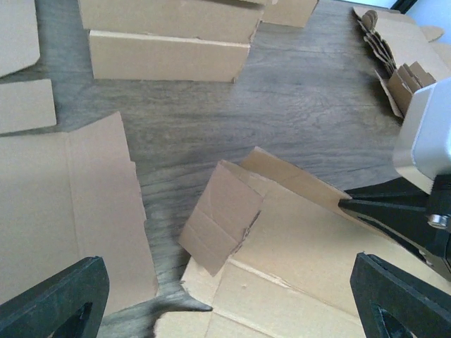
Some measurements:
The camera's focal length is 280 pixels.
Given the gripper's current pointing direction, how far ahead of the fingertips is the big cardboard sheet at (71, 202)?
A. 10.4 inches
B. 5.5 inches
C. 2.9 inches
B.
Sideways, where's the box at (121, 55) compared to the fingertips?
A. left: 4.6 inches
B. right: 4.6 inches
A.
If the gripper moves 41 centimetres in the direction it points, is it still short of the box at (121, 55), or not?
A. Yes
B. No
B.
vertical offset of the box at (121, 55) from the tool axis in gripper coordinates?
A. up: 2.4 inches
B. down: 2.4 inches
A.
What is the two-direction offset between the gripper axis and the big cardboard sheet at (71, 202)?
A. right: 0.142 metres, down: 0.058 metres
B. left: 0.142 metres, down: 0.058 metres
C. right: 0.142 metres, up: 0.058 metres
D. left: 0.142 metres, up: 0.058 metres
B.
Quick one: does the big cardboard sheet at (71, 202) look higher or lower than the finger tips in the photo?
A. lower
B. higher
B.
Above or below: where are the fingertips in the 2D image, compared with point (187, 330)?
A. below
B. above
B.
